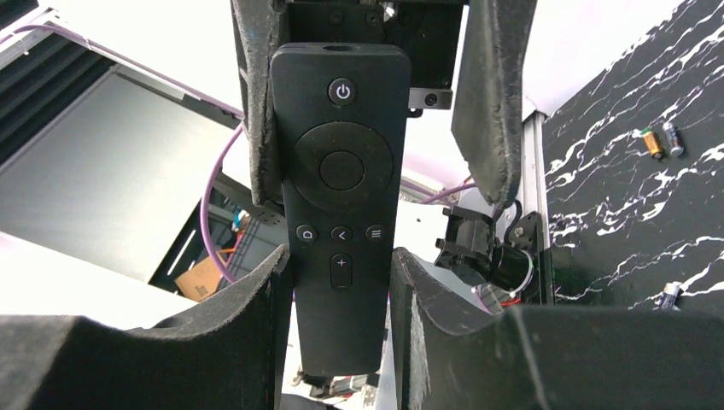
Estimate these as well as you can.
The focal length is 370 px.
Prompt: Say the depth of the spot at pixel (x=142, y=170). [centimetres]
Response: 277.6

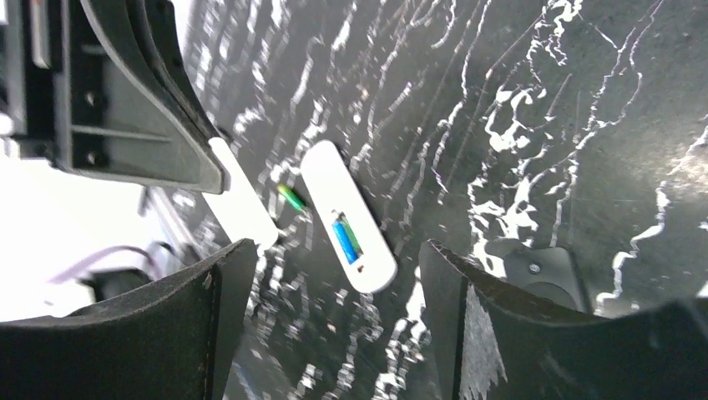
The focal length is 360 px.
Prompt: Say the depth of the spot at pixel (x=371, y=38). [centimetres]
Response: 31.8

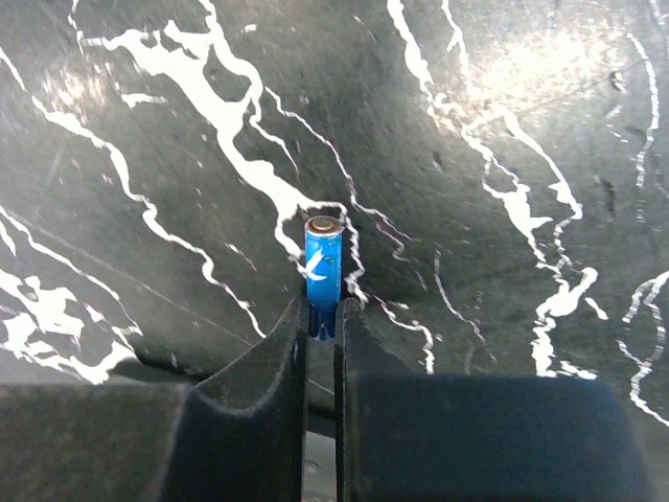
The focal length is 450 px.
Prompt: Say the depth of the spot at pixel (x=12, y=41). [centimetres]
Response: 11.6

